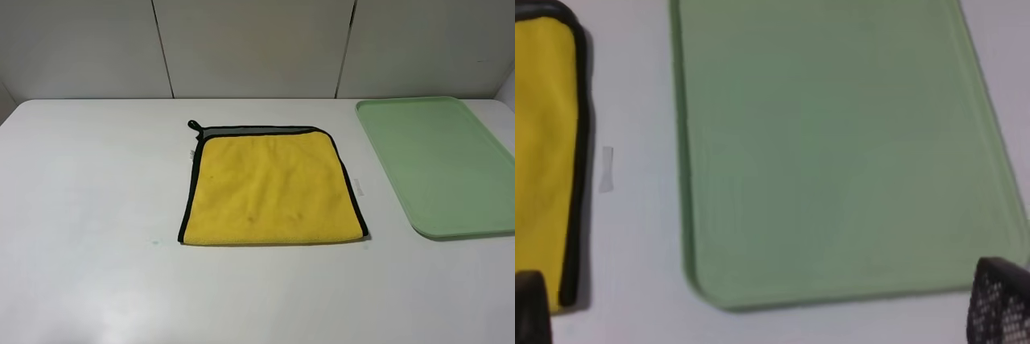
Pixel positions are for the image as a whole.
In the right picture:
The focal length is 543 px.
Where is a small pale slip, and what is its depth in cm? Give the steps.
Location: (607, 169)
Opposite edges: (606, 146), (606, 192)
Apparent span = 192 - 146 = 46 px
Real span: about 3.9 cm
Depth = focal length * real span / apparent span = 543 * 3.9 / 46 = 46.0 cm
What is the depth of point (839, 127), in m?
0.455
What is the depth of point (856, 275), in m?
0.410
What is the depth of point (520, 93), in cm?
46.0
